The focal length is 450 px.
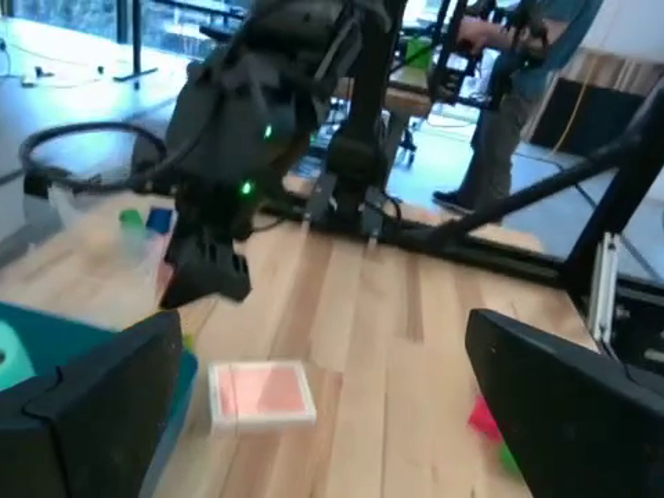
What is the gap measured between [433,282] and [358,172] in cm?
19.2

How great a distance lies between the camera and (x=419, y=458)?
0.398 metres

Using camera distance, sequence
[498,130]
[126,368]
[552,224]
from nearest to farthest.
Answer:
[126,368], [498,130], [552,224]

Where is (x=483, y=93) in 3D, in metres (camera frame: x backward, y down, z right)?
(-1.943, -0.652, 0.629)

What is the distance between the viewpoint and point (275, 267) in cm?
60.2

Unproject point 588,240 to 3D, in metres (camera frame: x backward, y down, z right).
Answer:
(-0.676, -0.013, 0.366)

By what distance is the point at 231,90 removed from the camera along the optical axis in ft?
0.838

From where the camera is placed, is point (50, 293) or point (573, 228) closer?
point (50, 293)

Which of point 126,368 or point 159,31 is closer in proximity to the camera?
point 126,368

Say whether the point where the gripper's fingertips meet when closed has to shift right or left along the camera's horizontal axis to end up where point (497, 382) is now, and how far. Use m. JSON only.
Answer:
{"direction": "right", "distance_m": 0.035}

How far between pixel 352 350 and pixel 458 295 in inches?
8.45

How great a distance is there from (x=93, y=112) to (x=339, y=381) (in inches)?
141.18

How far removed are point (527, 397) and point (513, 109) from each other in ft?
6.850

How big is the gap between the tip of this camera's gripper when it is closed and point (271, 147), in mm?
194

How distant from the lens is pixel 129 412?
0.247ft

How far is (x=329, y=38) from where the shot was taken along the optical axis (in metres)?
0.308

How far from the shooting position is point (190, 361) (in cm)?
34.8

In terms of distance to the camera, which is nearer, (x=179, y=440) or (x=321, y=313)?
(x=179, y=440)

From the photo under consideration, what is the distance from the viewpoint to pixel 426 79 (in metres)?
2.038

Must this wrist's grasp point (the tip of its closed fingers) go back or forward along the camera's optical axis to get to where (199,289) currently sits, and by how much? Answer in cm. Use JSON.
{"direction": "forward", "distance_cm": 20.8}

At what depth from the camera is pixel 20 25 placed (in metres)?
4.714

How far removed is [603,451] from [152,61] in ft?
17.508

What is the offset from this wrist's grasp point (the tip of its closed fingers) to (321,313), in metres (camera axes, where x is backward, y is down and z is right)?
(-0.430, 0.057, -0.013)

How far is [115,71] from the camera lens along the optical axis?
4309 mm

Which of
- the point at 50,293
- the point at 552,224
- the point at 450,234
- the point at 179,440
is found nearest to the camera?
the point at 179,440

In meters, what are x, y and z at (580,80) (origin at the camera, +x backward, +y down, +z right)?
(-4.373, -1.562, 2.293)

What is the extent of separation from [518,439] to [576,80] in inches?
201.59
